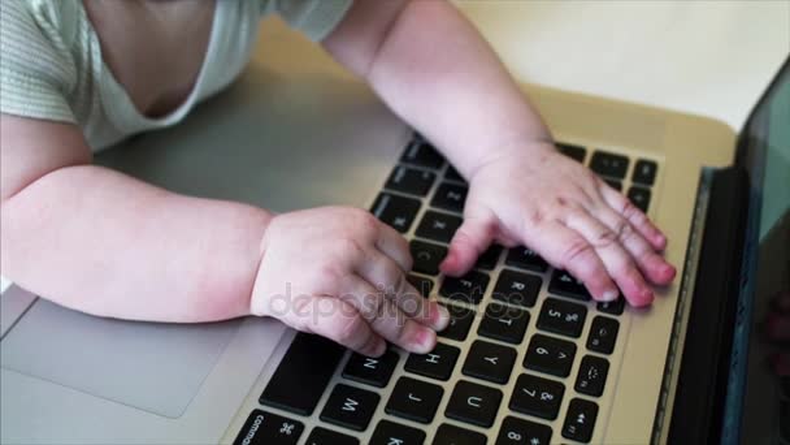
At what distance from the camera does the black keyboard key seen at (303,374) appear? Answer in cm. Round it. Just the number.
55
